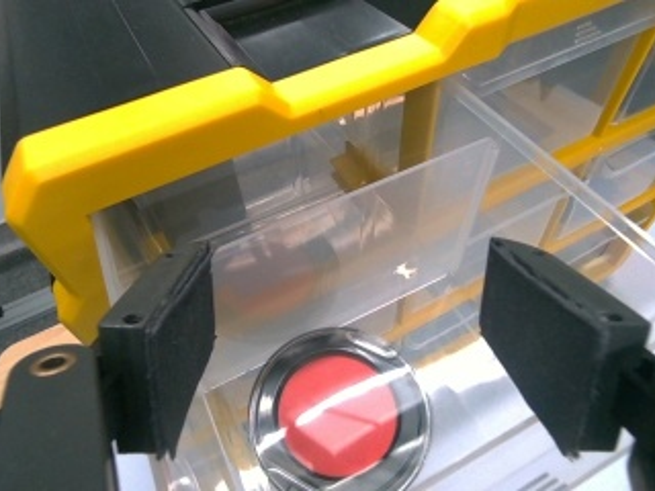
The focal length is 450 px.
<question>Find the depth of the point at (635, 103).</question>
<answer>249 millimetres</answer>
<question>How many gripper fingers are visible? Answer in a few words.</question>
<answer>Two gripper fingers</answer>
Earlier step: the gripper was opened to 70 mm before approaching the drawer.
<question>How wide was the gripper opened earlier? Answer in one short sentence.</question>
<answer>The gripper was opened to 70 mm.</answer>
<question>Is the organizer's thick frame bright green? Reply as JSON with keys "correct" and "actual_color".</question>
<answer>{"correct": false, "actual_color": "yellow"}</answer>
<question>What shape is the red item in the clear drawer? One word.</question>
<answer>Round</answer>
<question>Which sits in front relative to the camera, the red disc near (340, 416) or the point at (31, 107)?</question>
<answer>The point at (31, 107)</answer>
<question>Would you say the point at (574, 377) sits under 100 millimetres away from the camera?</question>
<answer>Yes</answer>
